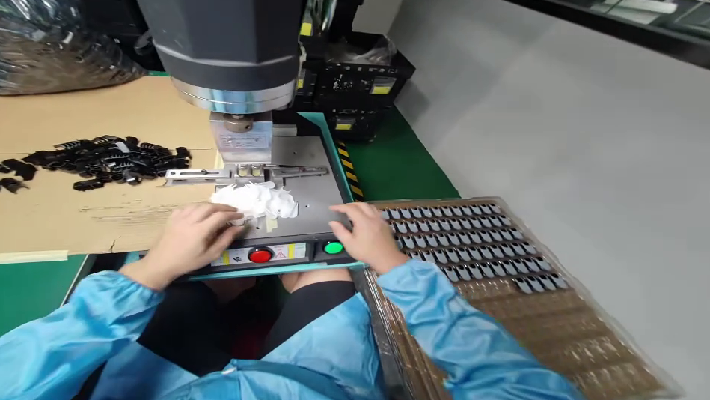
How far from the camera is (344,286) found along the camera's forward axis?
600 mm

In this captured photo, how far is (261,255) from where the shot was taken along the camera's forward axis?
1.449 ft

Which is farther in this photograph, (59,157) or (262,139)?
(59,157)

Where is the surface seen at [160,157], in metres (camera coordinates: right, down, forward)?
(-0.401, -0.116, 0.420)

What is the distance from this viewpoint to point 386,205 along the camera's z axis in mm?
747

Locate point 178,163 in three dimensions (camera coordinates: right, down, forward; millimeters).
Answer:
(-371, -101, 436)

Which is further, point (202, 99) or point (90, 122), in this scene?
point (90, 122)

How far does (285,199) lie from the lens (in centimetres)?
47.3

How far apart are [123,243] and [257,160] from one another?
29.4 cm

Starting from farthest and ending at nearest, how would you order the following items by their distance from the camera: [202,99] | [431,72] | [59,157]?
[431,72] > [59,157] > [202,99]

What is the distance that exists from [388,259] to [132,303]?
351 mm

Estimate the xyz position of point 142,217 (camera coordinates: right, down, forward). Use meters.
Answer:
(-0.384, 0.047, 0.374)

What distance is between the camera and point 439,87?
76.16 inches

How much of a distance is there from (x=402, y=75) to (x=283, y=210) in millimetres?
1240

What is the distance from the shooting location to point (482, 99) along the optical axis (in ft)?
5.62

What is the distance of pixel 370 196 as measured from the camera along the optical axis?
170.7 cm

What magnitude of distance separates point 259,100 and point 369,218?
0.957ft

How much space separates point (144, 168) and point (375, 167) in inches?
64.94

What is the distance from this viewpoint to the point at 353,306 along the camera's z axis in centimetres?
53.6

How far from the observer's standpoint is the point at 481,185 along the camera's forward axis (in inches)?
84.97

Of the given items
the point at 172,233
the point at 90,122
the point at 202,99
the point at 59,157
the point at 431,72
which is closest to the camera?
the point at 202,99

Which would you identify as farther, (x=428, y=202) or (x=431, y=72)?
(x=431, y=72)

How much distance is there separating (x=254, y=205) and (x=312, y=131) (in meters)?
0.35
